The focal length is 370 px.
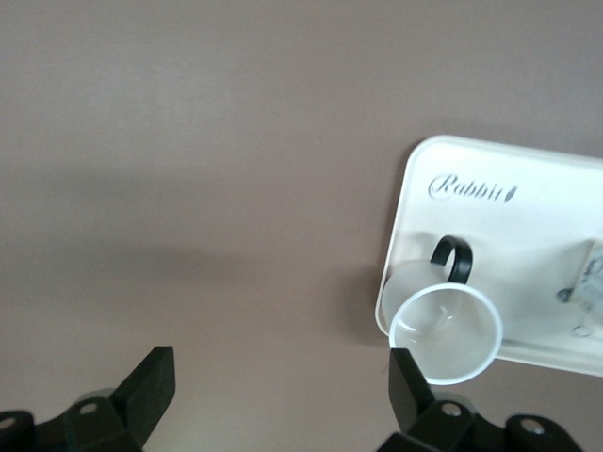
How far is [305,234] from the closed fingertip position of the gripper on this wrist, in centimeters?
23.7

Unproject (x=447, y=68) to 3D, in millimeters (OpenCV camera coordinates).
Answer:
(137, -156, 350)

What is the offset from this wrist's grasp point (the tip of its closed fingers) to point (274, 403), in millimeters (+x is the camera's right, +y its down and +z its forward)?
(-26, 148, 275)

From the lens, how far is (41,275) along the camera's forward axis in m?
0.42

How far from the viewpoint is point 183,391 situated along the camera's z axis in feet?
1.46

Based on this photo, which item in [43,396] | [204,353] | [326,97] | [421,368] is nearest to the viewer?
[421,368]

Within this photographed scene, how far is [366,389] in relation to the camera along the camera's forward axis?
0.43 m

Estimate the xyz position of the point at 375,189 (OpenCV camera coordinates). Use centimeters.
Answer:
(7.3, -4.2, 37.9)

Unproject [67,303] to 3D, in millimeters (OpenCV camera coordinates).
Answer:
(-282, 88, 431)

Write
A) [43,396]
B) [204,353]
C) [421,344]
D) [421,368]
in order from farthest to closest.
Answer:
[43,396] → [204,353] → [421,344] → [421,368]

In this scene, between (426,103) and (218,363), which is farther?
(218,363)

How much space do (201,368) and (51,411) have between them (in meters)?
0.21

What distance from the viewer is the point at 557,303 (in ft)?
1.28

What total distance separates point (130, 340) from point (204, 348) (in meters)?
0.09

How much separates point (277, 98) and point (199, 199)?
13.4 cm

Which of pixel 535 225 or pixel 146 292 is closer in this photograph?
pixel 535 225

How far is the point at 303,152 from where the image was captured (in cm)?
37.5

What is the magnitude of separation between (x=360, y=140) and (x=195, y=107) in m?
0.17

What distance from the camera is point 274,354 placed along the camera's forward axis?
42.6 cm

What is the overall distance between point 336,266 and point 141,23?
1.040 feet

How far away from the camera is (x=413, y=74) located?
353 millimetres

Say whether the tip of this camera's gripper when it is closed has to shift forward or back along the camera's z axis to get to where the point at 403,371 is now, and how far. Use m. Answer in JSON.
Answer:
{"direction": "back", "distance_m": 0.035}

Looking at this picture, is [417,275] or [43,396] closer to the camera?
[417,275]

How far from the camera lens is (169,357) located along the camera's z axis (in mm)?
147

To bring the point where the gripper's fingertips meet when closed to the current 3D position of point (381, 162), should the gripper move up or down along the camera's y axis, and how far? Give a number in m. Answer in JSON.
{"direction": "up", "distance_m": 0.131}

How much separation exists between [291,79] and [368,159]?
0.364 ft

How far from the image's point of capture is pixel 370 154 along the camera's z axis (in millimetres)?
372
